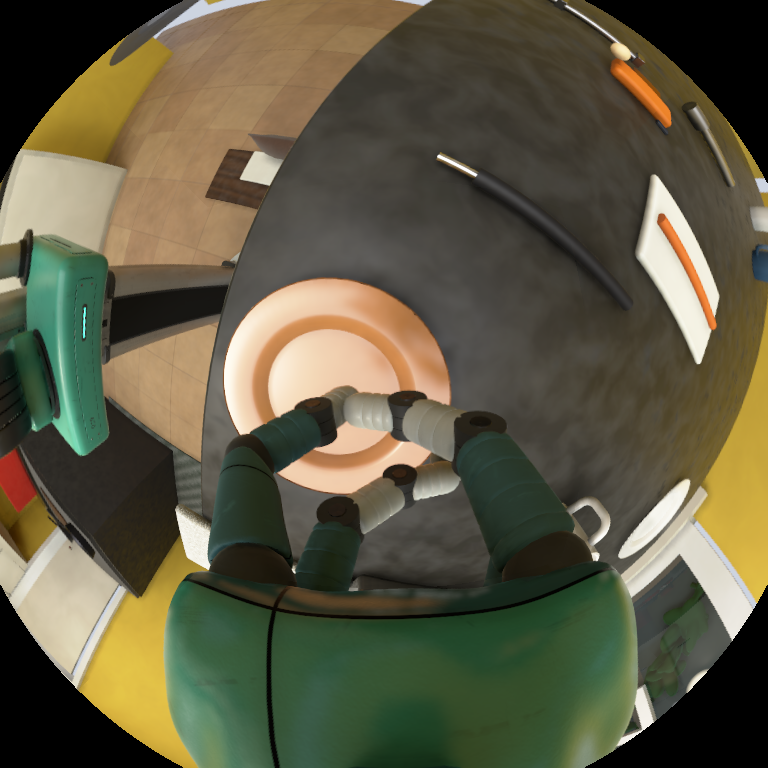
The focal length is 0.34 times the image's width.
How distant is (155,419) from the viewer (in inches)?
50.22

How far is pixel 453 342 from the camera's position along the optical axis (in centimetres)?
18.8

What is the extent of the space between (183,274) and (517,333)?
77.8cm

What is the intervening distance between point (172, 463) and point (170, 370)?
73.3cm

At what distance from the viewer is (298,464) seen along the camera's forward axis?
0.211 m

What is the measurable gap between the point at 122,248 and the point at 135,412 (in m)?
1.133

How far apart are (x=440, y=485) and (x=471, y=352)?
11.3 cm

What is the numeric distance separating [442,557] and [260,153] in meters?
1.491

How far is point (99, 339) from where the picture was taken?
18.9 cm

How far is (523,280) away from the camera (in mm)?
169

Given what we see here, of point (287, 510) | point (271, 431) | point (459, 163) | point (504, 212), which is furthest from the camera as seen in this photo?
point (287, 510)

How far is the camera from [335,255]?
16.7cm

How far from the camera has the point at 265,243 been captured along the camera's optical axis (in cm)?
16.2

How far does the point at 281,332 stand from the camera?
0.568ft

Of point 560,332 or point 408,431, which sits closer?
point 408,431

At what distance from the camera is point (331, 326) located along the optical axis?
0.178m

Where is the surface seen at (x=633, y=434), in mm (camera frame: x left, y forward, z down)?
(-319, 220, 64)

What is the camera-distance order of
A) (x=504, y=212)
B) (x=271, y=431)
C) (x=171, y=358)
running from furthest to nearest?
(x=171, y=358)
(x=504, y=212)
(x=271, y=431)

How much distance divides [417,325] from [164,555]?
8.985ft

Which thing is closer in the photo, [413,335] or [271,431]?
[271,431]

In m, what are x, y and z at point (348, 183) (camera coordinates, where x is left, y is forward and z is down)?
(0.025, 0.147, -0.143)

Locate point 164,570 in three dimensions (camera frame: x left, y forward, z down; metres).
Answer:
(1.886, 1.249, 1.603)

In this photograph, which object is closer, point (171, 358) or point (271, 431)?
point (271, 431)
